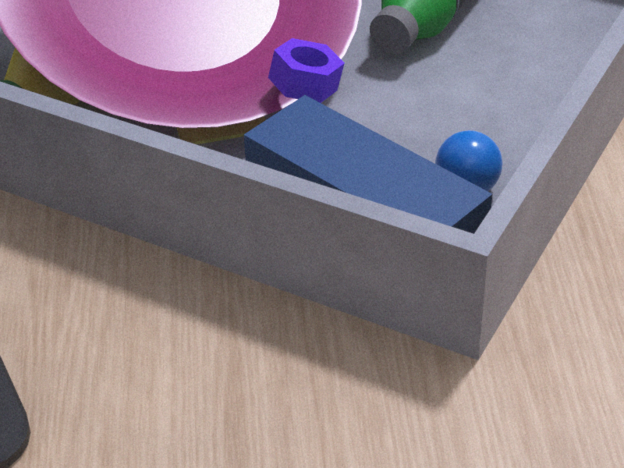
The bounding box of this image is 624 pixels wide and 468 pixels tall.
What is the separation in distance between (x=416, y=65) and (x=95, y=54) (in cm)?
21.7

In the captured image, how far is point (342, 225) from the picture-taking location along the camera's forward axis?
72.0 cm

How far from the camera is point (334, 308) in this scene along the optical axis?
0.764m

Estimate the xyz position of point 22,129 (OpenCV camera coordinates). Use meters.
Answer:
(-0.168, -0.061, 0.801)

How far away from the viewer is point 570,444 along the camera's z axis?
68.8 centimetres

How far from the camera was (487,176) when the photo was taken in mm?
805

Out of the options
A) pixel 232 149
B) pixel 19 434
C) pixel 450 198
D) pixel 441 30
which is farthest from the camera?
pixel 441 30

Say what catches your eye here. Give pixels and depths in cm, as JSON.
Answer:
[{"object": "ball", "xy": [471, 158], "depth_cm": 80.1}]

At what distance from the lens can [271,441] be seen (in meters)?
0.694

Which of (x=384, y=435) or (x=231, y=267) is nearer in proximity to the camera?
(x=384, y=435)

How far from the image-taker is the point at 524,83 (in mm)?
914

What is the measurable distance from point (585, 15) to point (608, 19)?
0.016m

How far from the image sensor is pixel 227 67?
34.81 inches

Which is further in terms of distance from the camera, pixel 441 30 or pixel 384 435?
pixel 441 30

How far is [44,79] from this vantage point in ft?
2.832

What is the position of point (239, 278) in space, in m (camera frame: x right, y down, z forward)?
(-0.041, 0.025, 0.784)

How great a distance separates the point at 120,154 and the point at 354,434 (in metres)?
0.208

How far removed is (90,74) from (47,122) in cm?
7.4
